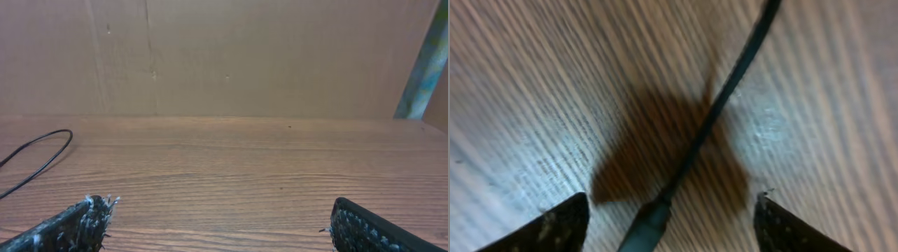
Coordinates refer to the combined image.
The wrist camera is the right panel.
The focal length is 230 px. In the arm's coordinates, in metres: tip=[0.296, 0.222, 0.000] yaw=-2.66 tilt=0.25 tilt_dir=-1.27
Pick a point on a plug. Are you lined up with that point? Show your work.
Plug: at (647, 225)
Going straight down, the gripper lands at: (672, 198)
Error right in the image ≈ -0.011 m
Error up in the image ≈ -0.010 m
Image right, in the arm's axes = (cos(yaw), sin(yaw)) = (cos(-2.66), sin(-2.66)) = (-0.886, -0.463)
Image up, in the arm's axes = (-sin(yaw), cos(yaw)) = (0.463, -0.886)
Move = error right · image right + error up · image up = -0.011 · (-0.886, -0.463) + (-0.010) · (0.463, -0.886) = (0.005, 0.014) m
Target = tip + move = (0.296, 0.222) + (0.005, 0.014) = (0.301, 0.236) m
Length of the move = √(0.005² + 0.014²) = 0.015 m
Lined up (within 0.02 m)? 0.015 < 0.02, so yes
